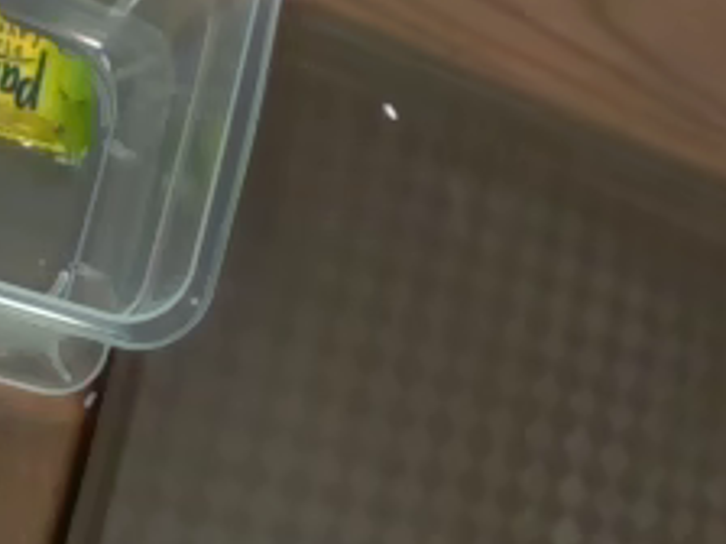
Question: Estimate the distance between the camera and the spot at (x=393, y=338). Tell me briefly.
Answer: Around 16.2 inches.

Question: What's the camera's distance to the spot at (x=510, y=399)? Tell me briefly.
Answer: Estimated at 16.9 inches.

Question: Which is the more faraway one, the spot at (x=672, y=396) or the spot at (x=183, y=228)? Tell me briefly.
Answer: I think the spot at (x=672, y=396).

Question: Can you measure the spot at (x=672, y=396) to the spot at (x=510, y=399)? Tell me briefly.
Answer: Just about 3.1 inches.

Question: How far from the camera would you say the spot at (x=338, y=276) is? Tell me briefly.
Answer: Looks like 15.9 inches.

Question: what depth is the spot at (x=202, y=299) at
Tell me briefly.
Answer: It's roughly 10.4 inches from the lens.

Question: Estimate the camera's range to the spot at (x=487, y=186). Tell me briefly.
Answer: Depth: 17.6 inches.

